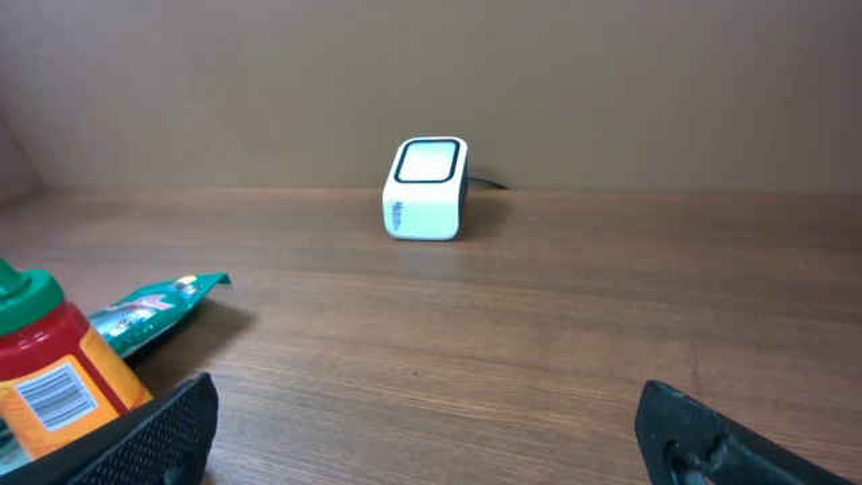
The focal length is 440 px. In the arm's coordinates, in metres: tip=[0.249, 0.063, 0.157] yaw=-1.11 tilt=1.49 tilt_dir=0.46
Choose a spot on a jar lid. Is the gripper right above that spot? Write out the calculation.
Jar lid: at (31, 291)
Spot straight below the gripper: below the image
Gap right in the image ~ -0.207 m
Gap up in the image ~ 0.115 m
Image right, in the arm's axes = (cos(yaw), sin(yaw)) = (cos(-1.11), sin(-1.11)) = (0.445, -0.896)
Image up, in the arm's axes = (-sin(yaw), cos(yaw)) = (0.896, 0.445)
Move = gap right * image right + gap up * image up = -0.207 * (0.445, -0.896) + 0.115 * (0.896, 0.445) = (0.011, 0.237) m
Goal = tip + move = (0.249, 0.063) + (0.011, 0.237) = (0.260, 0.300) m
Distance to move = sqrt(0.011**2 + 0.237**2) = 0.237 m
Lined up (within 0.02 m)? 0.237 >= 0.02, so no
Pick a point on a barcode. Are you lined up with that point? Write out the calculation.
Barcode: at (58, 398)
Spot straight below the gripper: below the image
Gap right in the image ~ -0.205 m
Gap up in the image ~ 0.094 m
Image right, in the arm's axes = (cos(yaw), sin(yaw)) = (cos(-1.11), sin(-1.11)) = (0.445, -0.896)
Image up, in the arm's axes = (-sin(yaw), cos(yaw)) = (0.896, 0.445)
Move = gap right * image right + gap up * image up = -0.205 * (0.445, -0.896) + 0.094 * (0.896, 0.445) = (-0.007, 0.226) m
Goal = tip + move = (0.249, 0.063) + (-0.007, 0.226) = (0.242, 0.289) m
Distance to move = sqrt((-0.007)**2 + 0.226**2) = 0.226 m
Lined up (within 0.02 m)? 0.226 >= 0.02, so no
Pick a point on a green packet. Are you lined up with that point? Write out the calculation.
Green packet: at (148, 311)
Spot straight below the gripper: below the image
Gap right in the image ~ -0.250 m
Gap up in the image ~ 0.226 m
Image right, in the arm's axes = (cos(yaw), sin(yaw)) = (cos(-1.11), sin(-1.11)) = (0.445, -0.896)
Image up, in the arm's axes = (-sin(yaw), cos(yaw)) = (0.896, 0.445)
Move = gap right * image right + gap up * image up = -0.250 * (0.445, -0.896) + 0.226 * (0.896, 0.445) = (0.091, 0.325) m
Goal = tip + move = (0.249, 0.063) + (0.091, 0.325) = (0.340, 0.388) m
Distance to move = sqrt(0.091**2 + 0.325**2) = 0.337 m
Lined up (within 0.02 m)? 0.337 >= 0.02, so no
